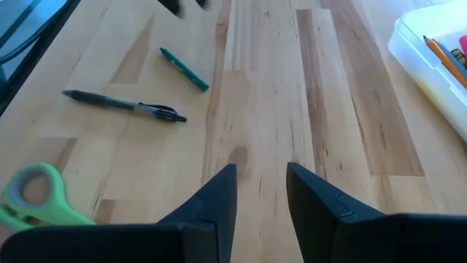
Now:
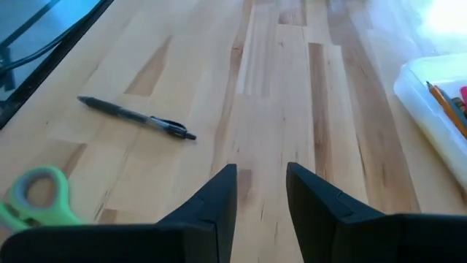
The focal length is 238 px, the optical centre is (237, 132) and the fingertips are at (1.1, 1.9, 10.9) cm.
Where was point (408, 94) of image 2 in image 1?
[405, 51]
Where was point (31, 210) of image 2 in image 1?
[29, 208]
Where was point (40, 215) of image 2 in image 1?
[38, 212]
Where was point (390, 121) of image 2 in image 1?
[385, 81]
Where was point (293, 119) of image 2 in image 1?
[286, 90]
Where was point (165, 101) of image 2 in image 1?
[152, 86]
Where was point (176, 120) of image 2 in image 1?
[165, 104]
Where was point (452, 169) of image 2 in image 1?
[453, 121]
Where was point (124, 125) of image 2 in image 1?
[112, 114]
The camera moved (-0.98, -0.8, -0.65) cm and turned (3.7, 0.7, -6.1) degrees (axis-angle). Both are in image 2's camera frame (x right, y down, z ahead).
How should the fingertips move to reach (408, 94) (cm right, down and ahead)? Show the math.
Match in image 1: (405, 51)
Lens distortion: small
Without the rotation = (405, 51) rotated by (-3.7, -0.7, 6.1) degrees = (405, 86)
Parallax in y = 86 − 94 = -8 px, too small to triangulate
Depth by eye ≈ 24.8 cm
Right of the camera ≈ 18.1 cm
Down from the camera ≈ -4.0 cm
From the fingertips = (right, down, depth) − fingertips = (18.1, -4.0, 24.8) − (1.1, 1.9, 10.9) = (17.0, -5.9, 13.9) cm
Would closing now pinch that exact spot? no
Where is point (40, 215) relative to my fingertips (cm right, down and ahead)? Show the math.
Match in image 1: (38, 212)
Lens distortion: small
Without the rotation = (38, 212) rotated by (-3.7, -0.7, 6.1) degrees = (20, 208)
Parallax in x = 20 − 40 = -20 px
Pixels from centre = 20 − 237 = -217 px
Depth = (focal length × move right − pixels from centre × move ahead) / parallax = (238 × (-0.98) − (-217) × (-0.65)) / (-20) = (-233.24 − 141.05) / (-20) = -374.29 / (-20) = 18.7 cm
Right of the camera ≈ -15.7 cm
Down from the camera ≈ 6.6 cm
From the fingertips = (right, down, depth) − fingertips = (-15.7, 6.6, 18.7) − (1.1, 1.9, 10.9) = (-16.8, 4.7, 7.8) cm
Would closing now pinch that exact spot? no
